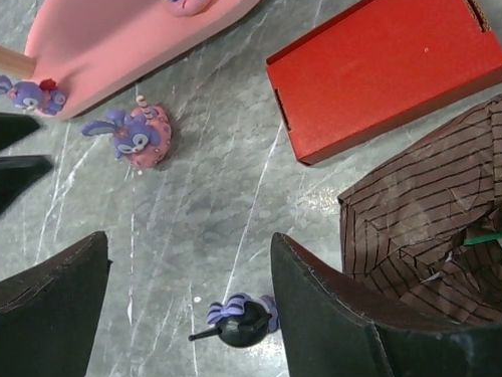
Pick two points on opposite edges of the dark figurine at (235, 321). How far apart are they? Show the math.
Real size ≈ 3.5 cm
Edges: (232, 345), (239, 294)
Size in the image = sqrt((239 - 232)^2 + (345 - 294)^2) = 51 px
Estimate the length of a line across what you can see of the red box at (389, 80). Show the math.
Real size ≈ 8.6 cm
Edges: (357, 4), (408, 122)
Size in the image = sqrt((408 - 357)^2 + (122 - 4)^2) = 129 px
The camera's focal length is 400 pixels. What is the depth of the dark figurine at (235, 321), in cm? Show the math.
Distance = focal length * real size / size in the image = 400 * 3.5 / 51 = 27.5 cm
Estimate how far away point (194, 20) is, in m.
0.34
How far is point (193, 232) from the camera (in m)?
0.36
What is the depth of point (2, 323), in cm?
7.3
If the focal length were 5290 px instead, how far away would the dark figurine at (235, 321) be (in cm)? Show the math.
Distance = focal length * real size / size in the image = 5290 * 3.5 / 51 = 363.0 cm
